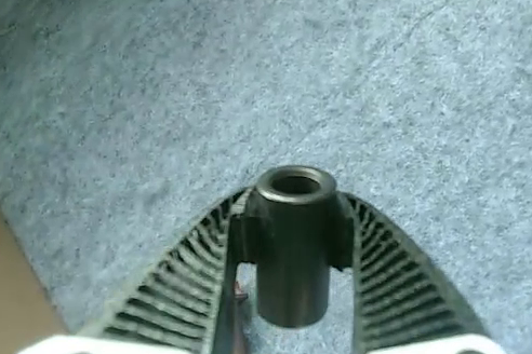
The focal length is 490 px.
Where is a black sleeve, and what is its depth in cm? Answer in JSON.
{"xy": [291, 249], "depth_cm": 11.0}
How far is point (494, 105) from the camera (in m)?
0.223
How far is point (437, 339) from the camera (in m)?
0.078
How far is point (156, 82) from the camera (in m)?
0.295
